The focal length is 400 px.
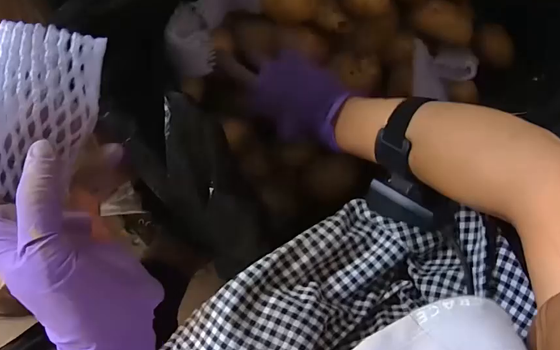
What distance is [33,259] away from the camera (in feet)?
0.449

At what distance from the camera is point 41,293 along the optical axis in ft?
0.459

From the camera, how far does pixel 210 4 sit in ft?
1.348

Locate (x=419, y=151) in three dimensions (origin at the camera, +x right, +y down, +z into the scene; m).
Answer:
(0.103, -0.018, 0.282)

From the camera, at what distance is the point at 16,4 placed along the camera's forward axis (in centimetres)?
26.5

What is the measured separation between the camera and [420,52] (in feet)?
1.364

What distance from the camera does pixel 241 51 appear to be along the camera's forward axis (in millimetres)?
435

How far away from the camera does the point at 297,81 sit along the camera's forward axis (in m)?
0.391

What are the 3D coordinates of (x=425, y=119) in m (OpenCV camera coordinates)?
(0.107, -0.040, 0.276)

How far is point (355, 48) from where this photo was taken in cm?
47.7

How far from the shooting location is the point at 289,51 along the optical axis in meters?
0.416
